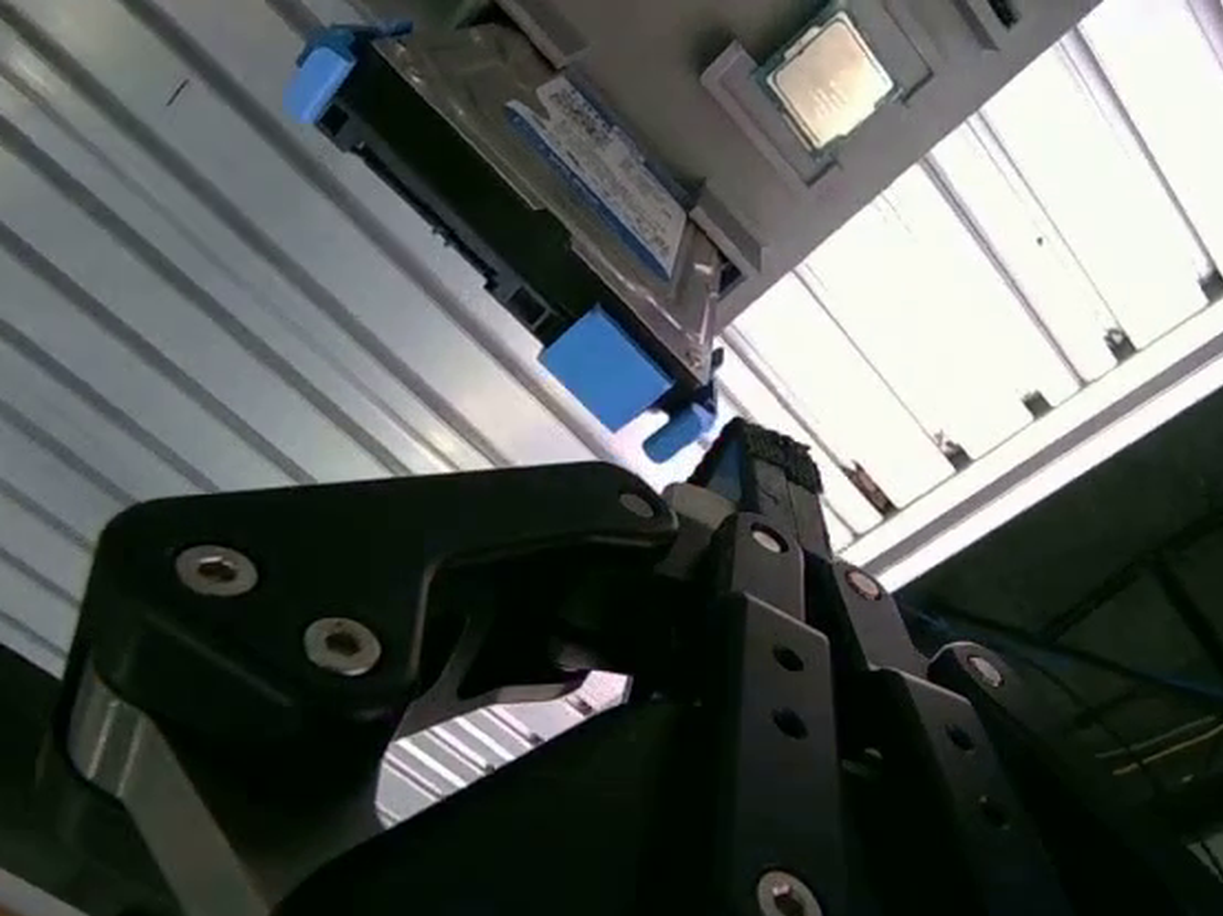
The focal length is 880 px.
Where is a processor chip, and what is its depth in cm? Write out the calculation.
Location: (826, 78)
Edge pixels: (784, 112), (871, 52)
Size in pixels = √((871 − 784)² + (112 − 52)²) = 106 px
Actual size ≈ 3.4 cm
Depth = focal length × actual size ÷ size in pixels = 880 × 3.4 ÷ 106 = 28.2 cm
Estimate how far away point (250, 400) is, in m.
0.394
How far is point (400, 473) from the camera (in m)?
0.413
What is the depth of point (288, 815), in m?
0.070
